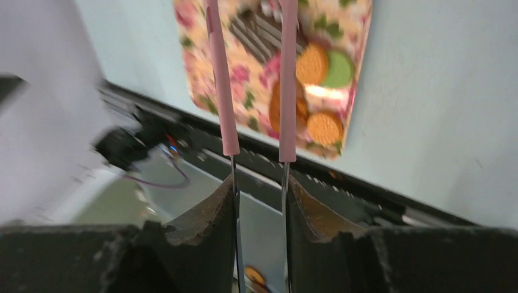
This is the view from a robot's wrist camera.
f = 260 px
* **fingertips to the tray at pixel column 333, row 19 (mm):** 220
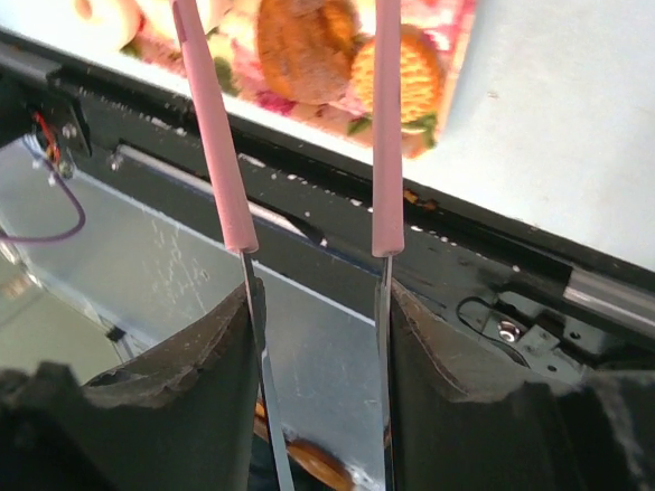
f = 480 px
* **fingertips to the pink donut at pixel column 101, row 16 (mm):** 267
